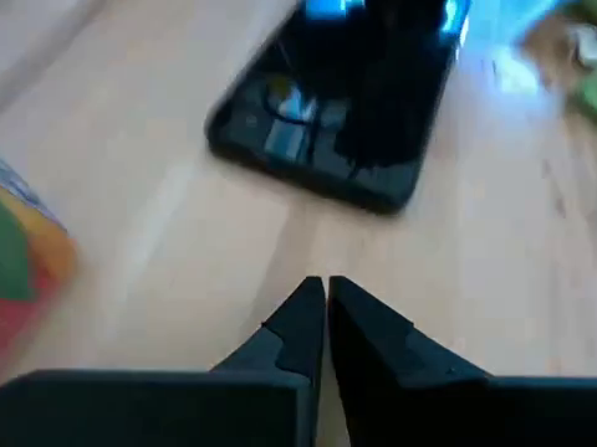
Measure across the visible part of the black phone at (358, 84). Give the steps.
Real size ~ 7.2 cm
Edge pixels: (260, 53), (436, 110)
Size in the image = sqrt((436 - 260)**2 + (110 - 53)**2) = 185 px
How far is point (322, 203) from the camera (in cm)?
13.8
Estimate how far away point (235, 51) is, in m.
0.177
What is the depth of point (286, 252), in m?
0.126
